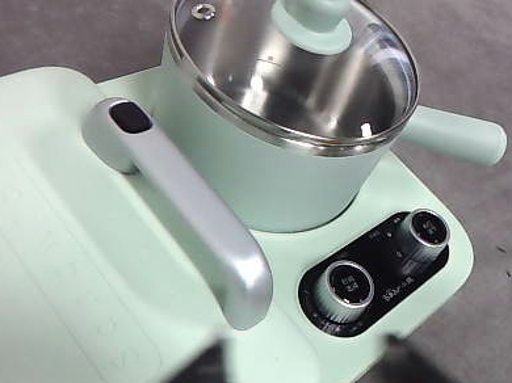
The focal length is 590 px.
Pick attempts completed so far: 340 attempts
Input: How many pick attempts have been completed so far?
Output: 340 attempts
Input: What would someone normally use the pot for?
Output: It is used for cooking or heating food, such as soup or noodles.
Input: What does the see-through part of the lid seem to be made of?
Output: Clear glass
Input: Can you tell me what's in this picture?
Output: A mint green countertop cooking appliance with a silver-grey handle and a black control panel sits on a grey surface, with a lidded pot resting on it.
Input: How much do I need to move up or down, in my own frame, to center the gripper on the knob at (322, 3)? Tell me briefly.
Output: You need 63 mm up.
